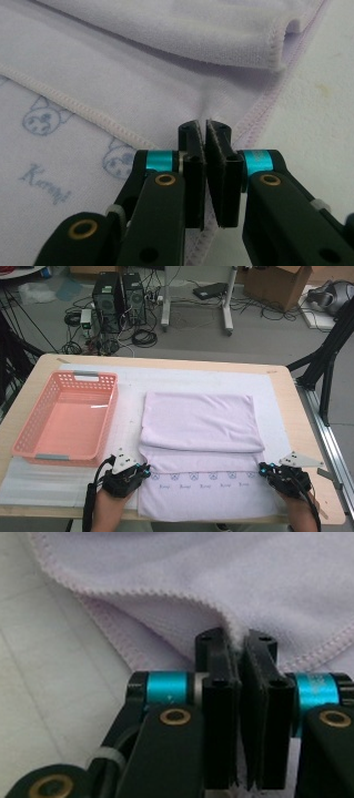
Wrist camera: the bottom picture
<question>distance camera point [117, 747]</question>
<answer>7.0 cm.</answer>
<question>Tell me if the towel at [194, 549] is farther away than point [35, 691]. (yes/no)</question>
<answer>Yes.</answer>
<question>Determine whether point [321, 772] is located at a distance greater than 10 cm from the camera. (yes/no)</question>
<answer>No.</answer>
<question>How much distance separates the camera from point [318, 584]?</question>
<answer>13.6 cm.</answer>
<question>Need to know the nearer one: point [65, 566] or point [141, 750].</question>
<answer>Point [141, 750].</answer>
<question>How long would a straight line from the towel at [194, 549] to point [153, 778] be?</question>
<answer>10.8 cm.</answer>
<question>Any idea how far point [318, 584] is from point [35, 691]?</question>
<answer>10.7 cm.</answer>
